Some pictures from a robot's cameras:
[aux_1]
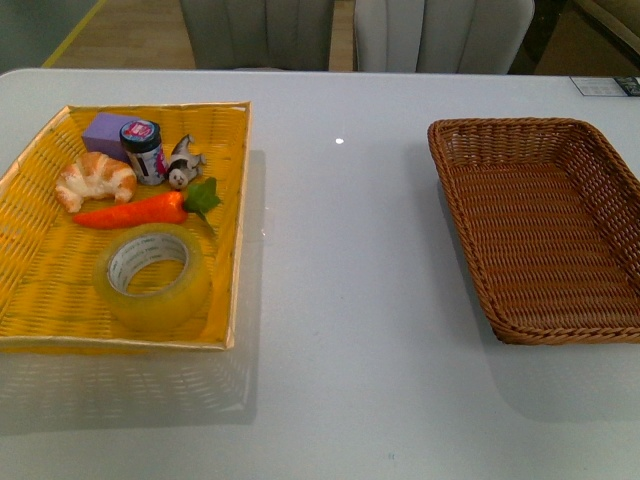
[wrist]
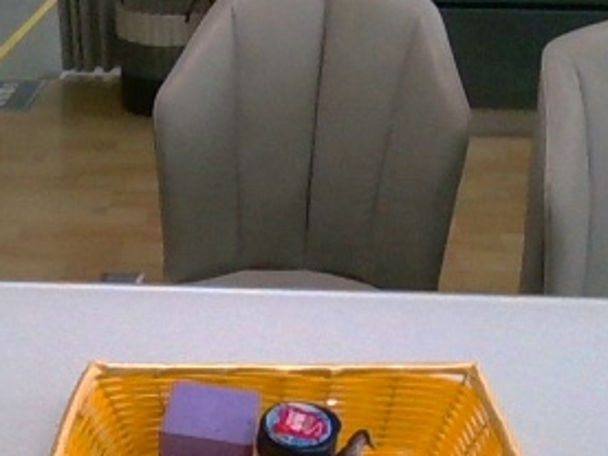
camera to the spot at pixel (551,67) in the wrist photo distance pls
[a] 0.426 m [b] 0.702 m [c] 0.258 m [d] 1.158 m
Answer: [d] 1.158 m
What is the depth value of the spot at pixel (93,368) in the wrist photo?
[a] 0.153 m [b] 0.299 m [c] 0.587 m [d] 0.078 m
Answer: [c] 0.587 m
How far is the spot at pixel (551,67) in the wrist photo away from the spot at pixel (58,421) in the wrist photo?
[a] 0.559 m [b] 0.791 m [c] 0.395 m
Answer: [b] 0.791 m
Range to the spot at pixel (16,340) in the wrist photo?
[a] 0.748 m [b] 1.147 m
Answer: [a] 0.748 m
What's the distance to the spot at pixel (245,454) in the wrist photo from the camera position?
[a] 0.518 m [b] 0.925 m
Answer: [a] 0.518 m
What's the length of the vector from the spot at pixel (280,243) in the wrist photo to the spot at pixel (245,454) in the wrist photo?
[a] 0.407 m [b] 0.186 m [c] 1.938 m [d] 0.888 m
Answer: [d] 0.888 m
